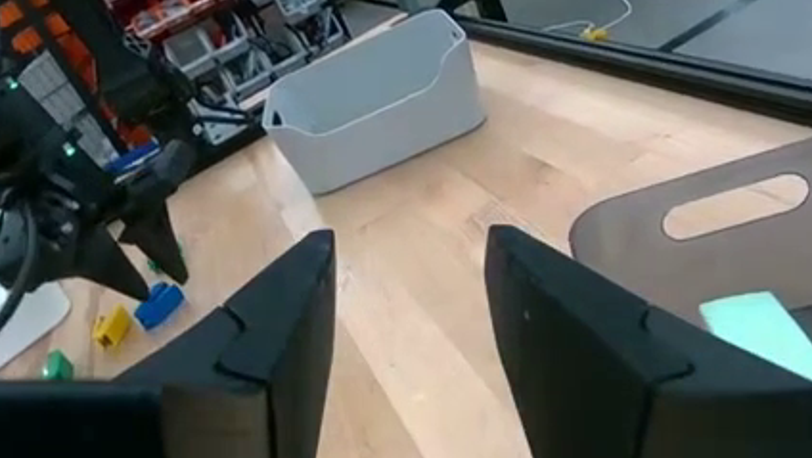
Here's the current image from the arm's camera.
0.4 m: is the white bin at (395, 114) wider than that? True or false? False.
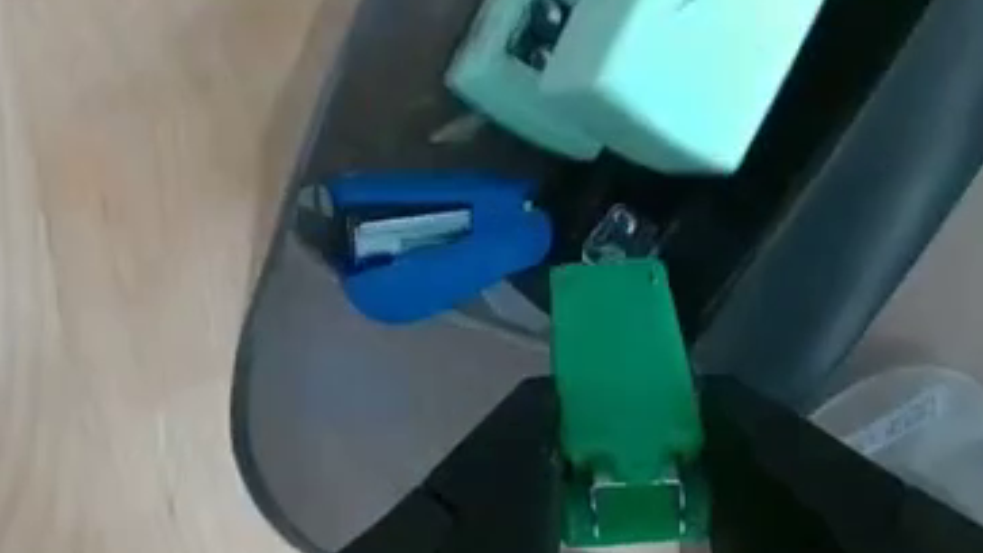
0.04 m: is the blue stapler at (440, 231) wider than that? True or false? False.
